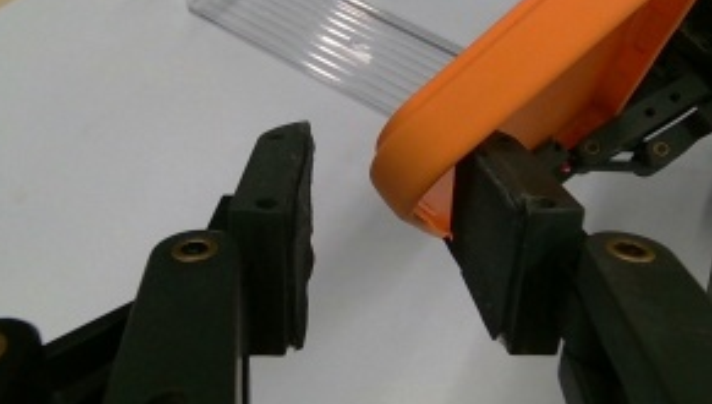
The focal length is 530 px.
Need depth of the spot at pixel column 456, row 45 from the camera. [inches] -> 15.9
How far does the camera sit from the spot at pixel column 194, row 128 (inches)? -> 13.2
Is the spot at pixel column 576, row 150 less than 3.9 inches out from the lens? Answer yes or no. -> no
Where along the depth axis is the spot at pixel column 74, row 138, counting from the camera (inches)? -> 12.7
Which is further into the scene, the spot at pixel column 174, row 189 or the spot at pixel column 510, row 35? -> spot at pixel column 174, row 189
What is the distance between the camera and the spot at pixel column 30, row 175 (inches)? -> 12.0
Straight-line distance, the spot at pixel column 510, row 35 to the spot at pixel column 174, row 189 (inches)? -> 10.3
